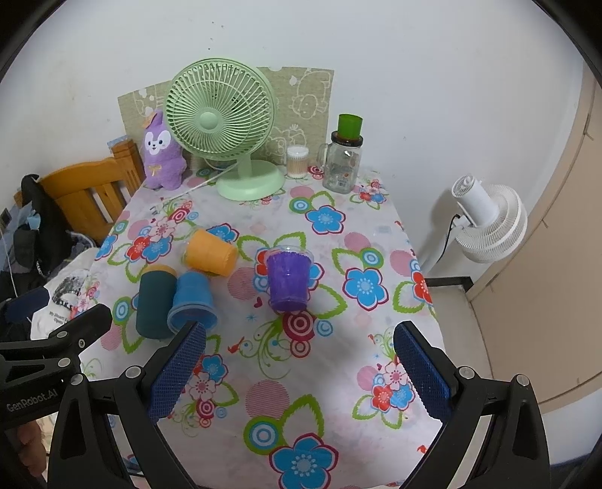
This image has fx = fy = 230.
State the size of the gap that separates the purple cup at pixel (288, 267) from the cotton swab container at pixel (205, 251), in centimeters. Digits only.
6
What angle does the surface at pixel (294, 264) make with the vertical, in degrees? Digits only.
65
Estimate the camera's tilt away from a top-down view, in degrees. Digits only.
42
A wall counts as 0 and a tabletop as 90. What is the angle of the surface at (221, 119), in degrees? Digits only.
1
